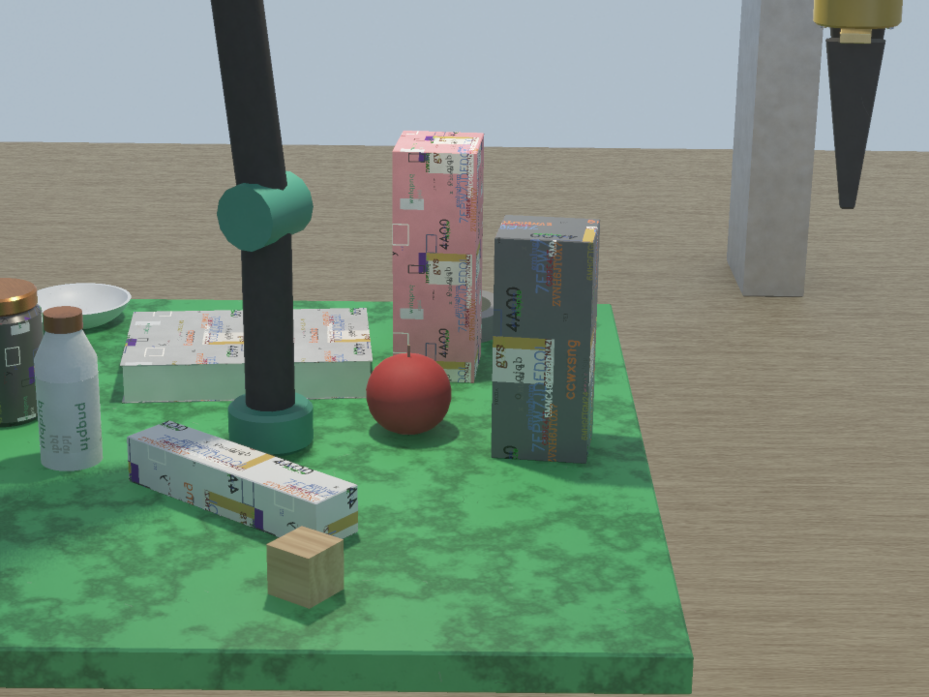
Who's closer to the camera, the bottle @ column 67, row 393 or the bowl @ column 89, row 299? bottle
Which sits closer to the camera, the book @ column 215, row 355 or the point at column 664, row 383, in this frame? book @ column 215, row 355
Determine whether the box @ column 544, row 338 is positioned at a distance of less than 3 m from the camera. Yes
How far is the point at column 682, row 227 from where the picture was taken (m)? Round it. 5.2
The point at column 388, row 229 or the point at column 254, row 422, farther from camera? point at column 388, row 229
